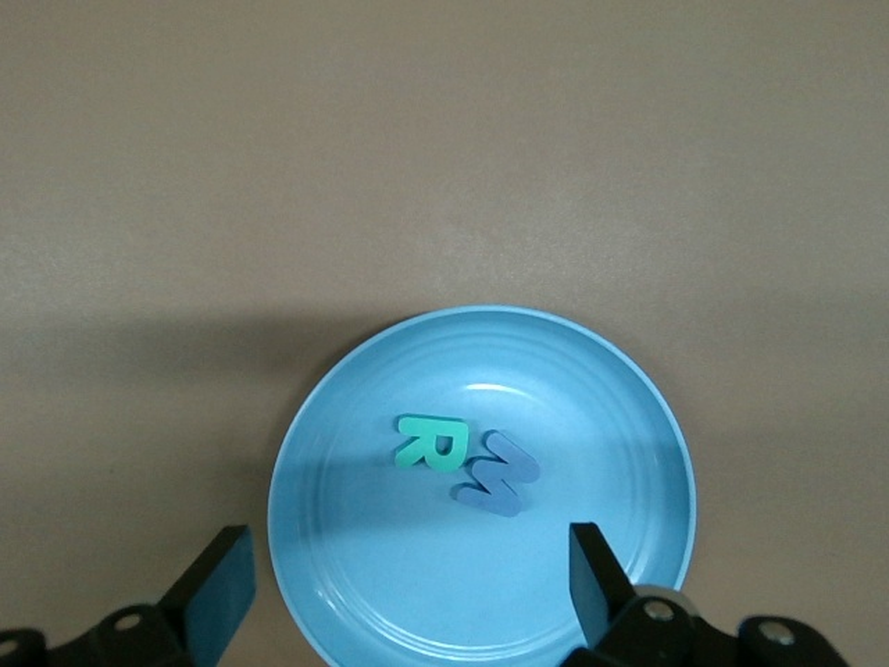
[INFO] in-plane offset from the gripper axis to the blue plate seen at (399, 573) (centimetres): 1.2 to the left; 6.9 down
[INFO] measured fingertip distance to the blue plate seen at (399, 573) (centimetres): 11.7
